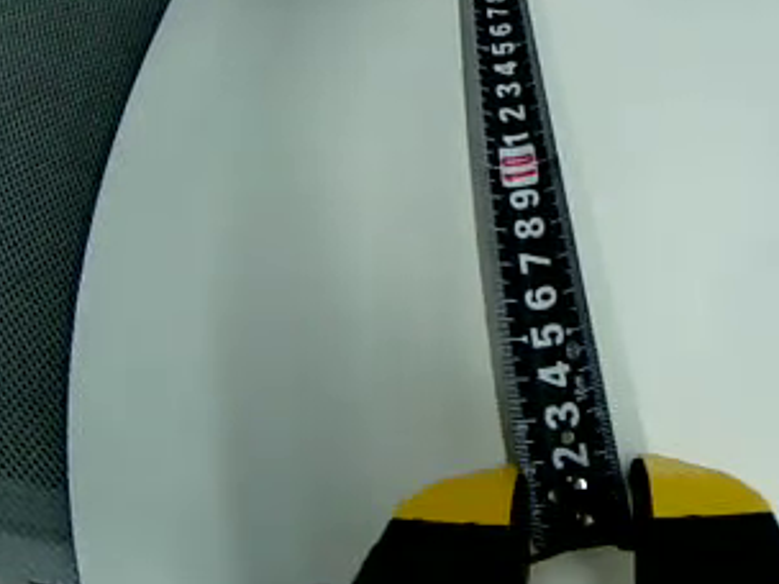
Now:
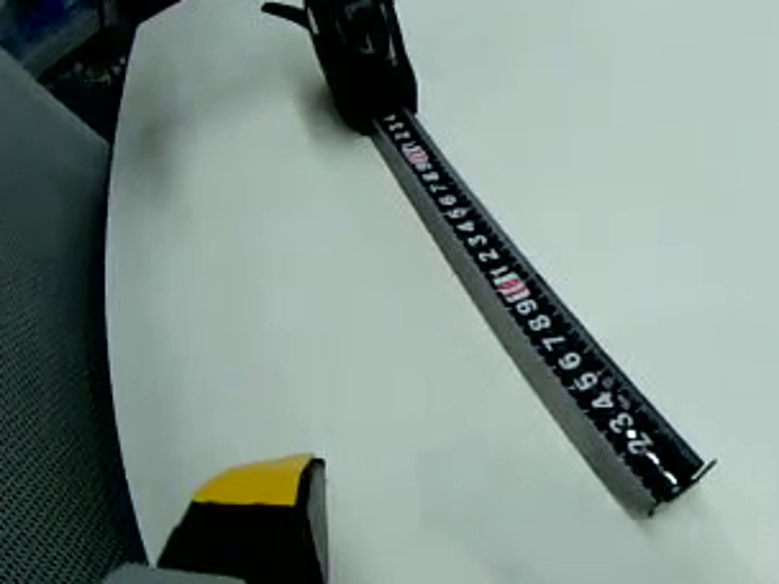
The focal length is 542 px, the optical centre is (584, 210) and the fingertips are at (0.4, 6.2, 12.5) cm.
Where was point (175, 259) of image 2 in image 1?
[218, 42]
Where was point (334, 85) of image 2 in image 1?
out of view
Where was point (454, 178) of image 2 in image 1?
[521, 2]
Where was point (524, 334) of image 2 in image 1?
[498, 239]
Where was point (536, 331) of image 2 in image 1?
[519, 240]
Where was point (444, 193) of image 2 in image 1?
[501, 19]
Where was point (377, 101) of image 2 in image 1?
out of view
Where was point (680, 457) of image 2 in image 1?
[603, 473]
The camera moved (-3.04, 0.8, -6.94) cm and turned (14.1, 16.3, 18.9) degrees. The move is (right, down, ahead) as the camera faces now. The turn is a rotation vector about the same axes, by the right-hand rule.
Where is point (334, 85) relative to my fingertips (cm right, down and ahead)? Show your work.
Same point in image 1: out of view, so can't triangulate
Depth by eye: about 29.2 cm
Right of the camera: about -14.8 cm
Down from the camera: about -7.4 cm
Offset = (right, down, depth) - fingertips = (-14.8, -7.4, 29.2) - (0.4, 6.2, 12.5) = (-15.2, -13.6, 16.7) cm
If I closed now, would that point be between the fingertips? no
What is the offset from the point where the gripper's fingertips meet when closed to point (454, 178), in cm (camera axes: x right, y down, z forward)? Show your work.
Same point in image 1: (521, 2)
Lens distortion: small
Corrected for the turn = (521, 2) rotated by (-14.1, -16.3, -18.9) degrees = (319, 189)
Parallax in x = 319 - 454 = -135 px
Pixels from centre = 319 - 584 = -265 px
Depth = (focal length * move right - pixels from centre * move ahead) / parallax = (542 * (-3.04) - (-265) * (-6.94)) / (-135) = (-1647.68 - 1839.1) / (-135) = -3486.78 / (-135) = 25.8 cm
Right of the camera = (x - centre x) * depth / focal length = (454 - 584) * 25.8 / 542 = -6.2 cm
Down from the camera = (y - centre y) * depth / focal length = (178 - 210) * 25.8 / 542 = -1.5 cm
Offset = (right, down, depth) - fingertips = (-6.2, -1.5, 25.8) - (0.4, 6.2, 12.5) = (-6.6, -7.7, 13.3) cm
If I closed now, would that point be between the fingertips? no
